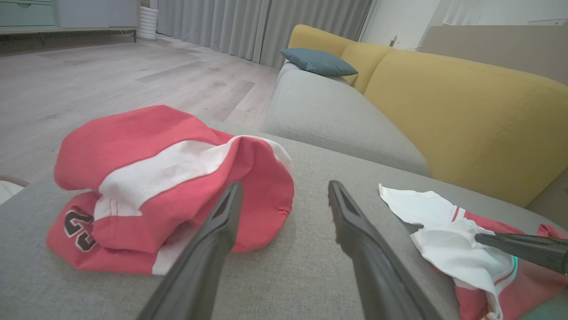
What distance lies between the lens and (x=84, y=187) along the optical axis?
162 millimetres

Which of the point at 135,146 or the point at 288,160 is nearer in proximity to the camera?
the point at 135,146

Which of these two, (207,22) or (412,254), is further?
(207,22)

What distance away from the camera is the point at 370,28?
2.761 m

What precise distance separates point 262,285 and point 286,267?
30 millimetres

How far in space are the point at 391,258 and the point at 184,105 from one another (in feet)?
4.962

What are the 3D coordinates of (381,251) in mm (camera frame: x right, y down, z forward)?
(30, 25, 67)

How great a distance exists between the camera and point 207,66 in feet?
7.672

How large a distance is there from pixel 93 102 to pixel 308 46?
2.247 meters

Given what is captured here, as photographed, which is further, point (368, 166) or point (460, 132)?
point (460, 132)

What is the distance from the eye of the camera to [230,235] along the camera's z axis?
0.084 metres

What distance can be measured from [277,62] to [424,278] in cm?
373.5

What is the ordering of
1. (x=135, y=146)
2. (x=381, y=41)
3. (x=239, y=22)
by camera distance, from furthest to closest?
(x=239, y=22) > (x=381, y=41) > (x=135, y=146)

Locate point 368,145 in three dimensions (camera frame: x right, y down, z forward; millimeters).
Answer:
(259, -75, 665)

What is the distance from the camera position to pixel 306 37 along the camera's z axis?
2.524 m

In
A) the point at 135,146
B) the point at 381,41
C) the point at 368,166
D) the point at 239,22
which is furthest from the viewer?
the point at 239,22

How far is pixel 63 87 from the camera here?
1.129 metres

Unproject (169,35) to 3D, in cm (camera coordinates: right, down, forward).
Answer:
(-178.7, -209.0, 330.3)

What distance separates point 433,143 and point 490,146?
19.2 cm

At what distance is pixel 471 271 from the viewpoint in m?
0.218

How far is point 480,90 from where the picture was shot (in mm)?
647

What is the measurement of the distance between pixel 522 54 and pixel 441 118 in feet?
1.682

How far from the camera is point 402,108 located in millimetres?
1031
